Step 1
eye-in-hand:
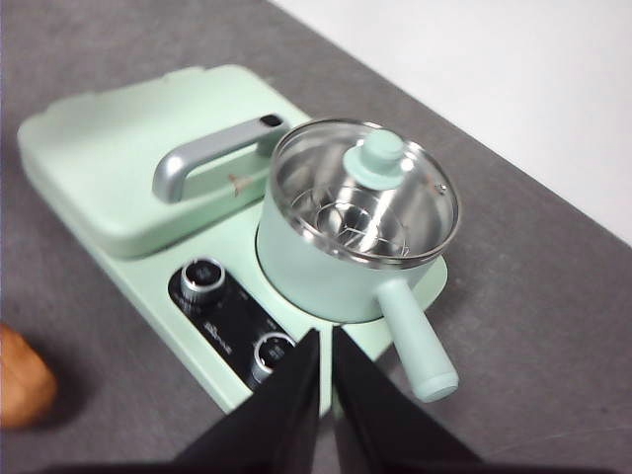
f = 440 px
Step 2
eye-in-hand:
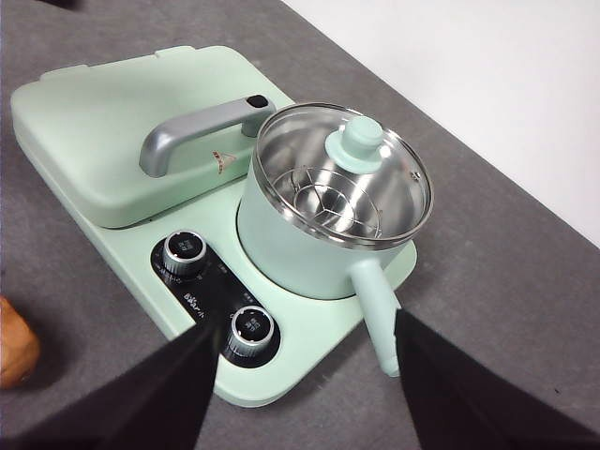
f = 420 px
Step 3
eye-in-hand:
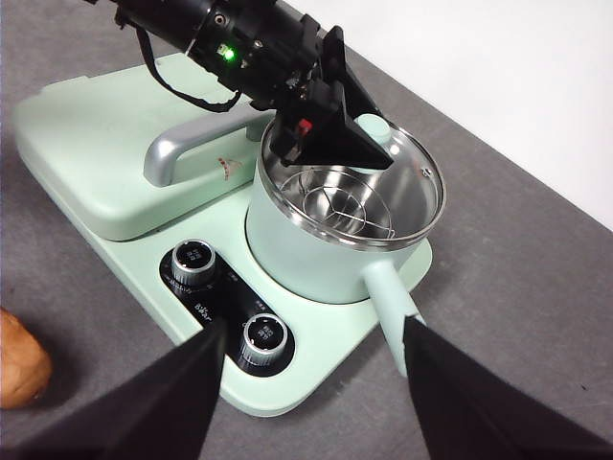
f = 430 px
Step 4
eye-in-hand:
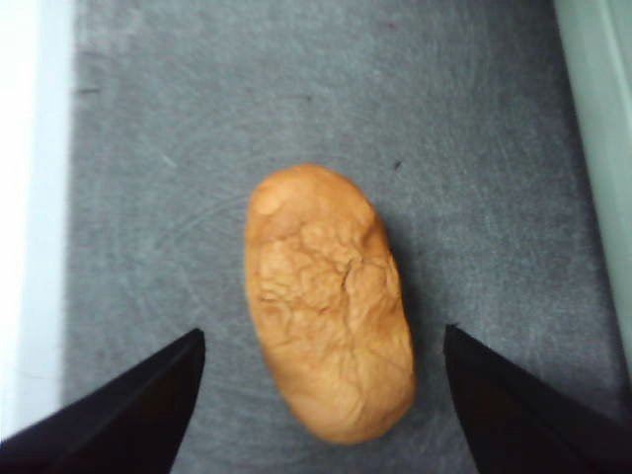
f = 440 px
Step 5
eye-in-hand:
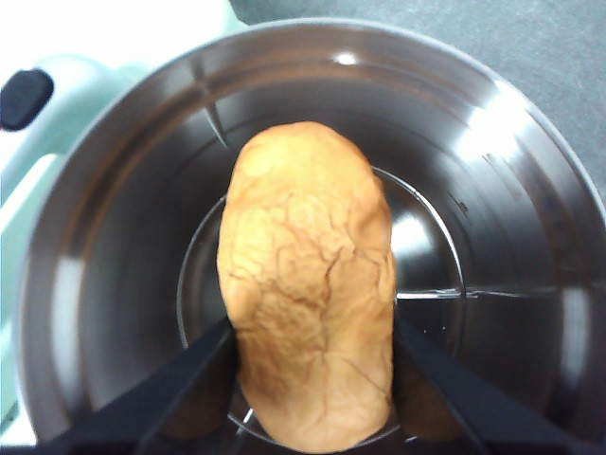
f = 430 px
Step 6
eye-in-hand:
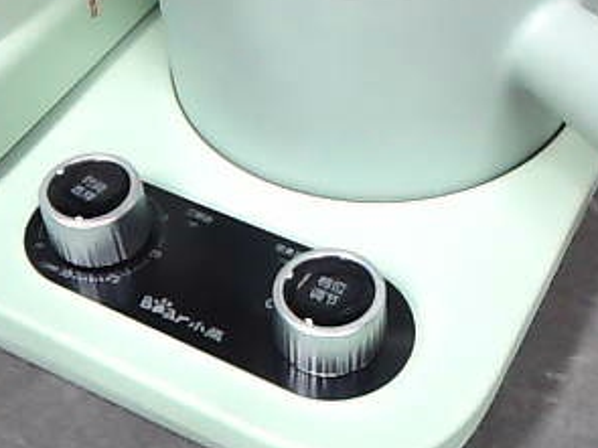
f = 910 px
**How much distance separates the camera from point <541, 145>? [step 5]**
Point <541, 145> is at a depth of 110 millimetres.

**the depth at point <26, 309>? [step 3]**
From where the picture was taken, point <26, 309> is about 357 millimetres away.

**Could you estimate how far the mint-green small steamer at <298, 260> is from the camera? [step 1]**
From where the picture was taken, the mint-green small steamer at <298, 260> is about 332 millimetres away.

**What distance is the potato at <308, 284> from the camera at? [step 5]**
The z-distance from the camera to the potato at <308, 284> is 106 millimetres.

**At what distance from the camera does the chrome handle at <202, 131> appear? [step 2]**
Looking through the camera, the chrome handle at <202, 131> is about 359 millimetres away.

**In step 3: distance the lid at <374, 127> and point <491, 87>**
A straight line from the lid at <374, 127> to point <491, 87> would be 429 millimetres long.

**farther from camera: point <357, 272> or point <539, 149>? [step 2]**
Depth comparison of point <357, 272> and point <539, 149>: the farther is point <539, 149>.

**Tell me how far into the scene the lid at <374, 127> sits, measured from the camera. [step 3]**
The distance from the camera to the lid at <374, 127> comes out to 323 millimetres.

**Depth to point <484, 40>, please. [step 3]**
The z-distance from the camera to point <484, 40> is 638 millimetres.

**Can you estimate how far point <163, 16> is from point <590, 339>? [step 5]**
Point <590, 339> and point <163, 16> are 191 millimetres apart.

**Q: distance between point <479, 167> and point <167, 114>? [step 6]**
distance from point <479, 167> to point <167, 114> is roughly 116 millimetres

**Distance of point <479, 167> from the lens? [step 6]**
The distance between the lens and point <479, 167> is 308 millimetres.

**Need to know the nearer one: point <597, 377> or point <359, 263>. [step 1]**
From the camera's viewpoint, the closer of point <597, 377> and point <359, 263> is point <359, 263>.

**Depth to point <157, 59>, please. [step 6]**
The distance from the camera to point <157, 59> is 363 millimetres.

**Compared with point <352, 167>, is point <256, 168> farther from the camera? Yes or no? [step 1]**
yes

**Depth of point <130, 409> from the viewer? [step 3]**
Relative to the camera, point <130, 409> sits at a depth of 77 millimetres.

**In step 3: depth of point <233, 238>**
Point <233, 238> sits 387 millimetres from the camera.

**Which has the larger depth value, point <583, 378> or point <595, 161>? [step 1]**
Between point <583, 378> and point <595, 161>, the object deeper in the scene is point <595, 161>.

